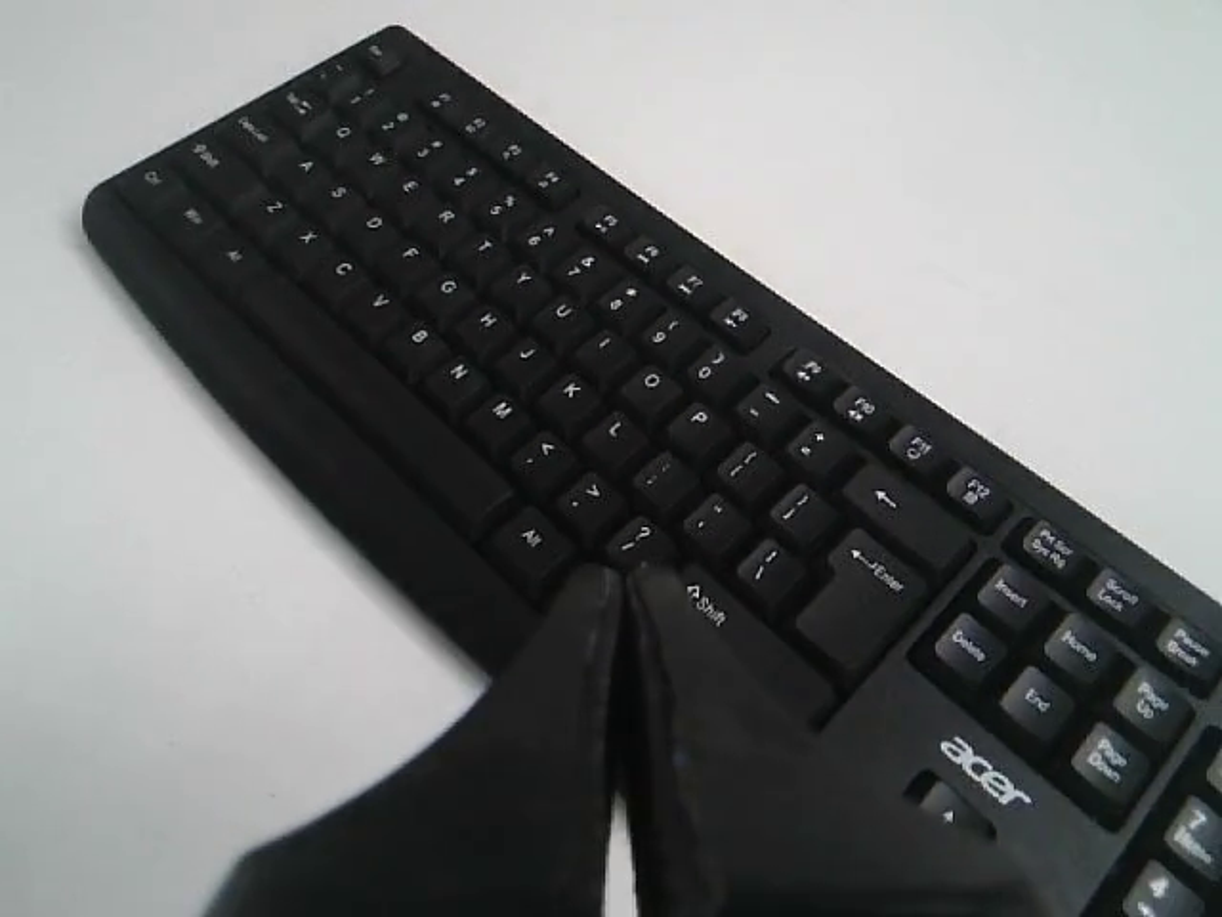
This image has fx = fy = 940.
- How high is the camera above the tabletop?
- 24.5 cm.
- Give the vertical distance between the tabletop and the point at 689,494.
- 2.1 cm.
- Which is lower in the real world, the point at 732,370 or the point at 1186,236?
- The point at 1186,236.
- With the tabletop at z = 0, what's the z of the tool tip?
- 12.7 cm.
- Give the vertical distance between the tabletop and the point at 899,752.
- 1.9 cm.
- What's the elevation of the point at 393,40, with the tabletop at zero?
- 1.8 cm.
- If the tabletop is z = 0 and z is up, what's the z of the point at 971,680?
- 2.1 cm.
